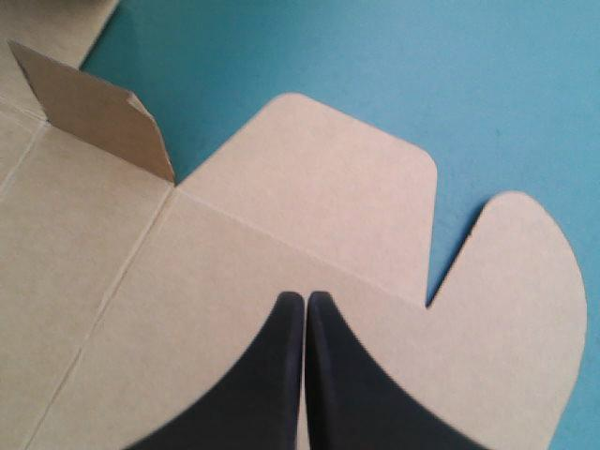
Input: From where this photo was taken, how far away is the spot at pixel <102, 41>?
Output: 324 mm
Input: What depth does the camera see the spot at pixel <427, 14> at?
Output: 334 mm
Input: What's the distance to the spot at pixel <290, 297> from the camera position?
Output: 114 mm
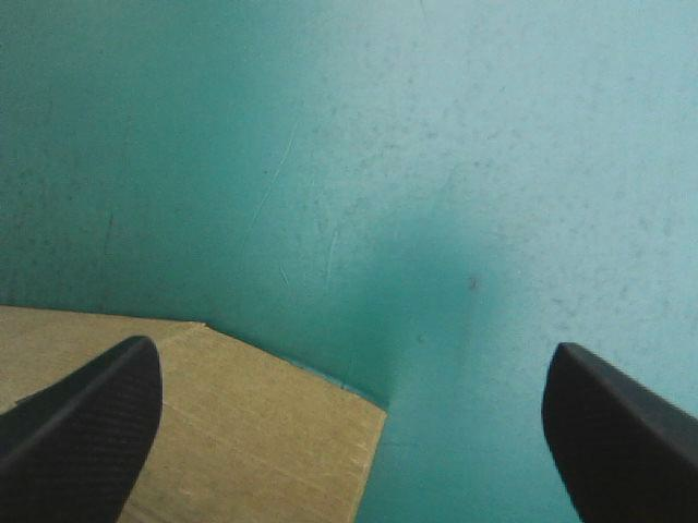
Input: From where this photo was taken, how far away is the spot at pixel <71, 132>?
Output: 295 mm
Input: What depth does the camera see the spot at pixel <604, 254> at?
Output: 254 mm
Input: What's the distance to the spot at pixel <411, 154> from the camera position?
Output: 267 mm
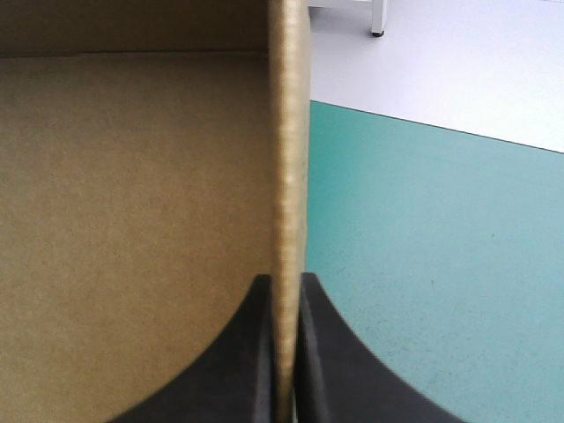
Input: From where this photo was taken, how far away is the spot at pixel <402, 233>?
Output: 493 mm
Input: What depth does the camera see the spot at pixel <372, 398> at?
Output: 66 mm
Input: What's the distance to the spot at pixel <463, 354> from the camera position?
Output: 411 mm
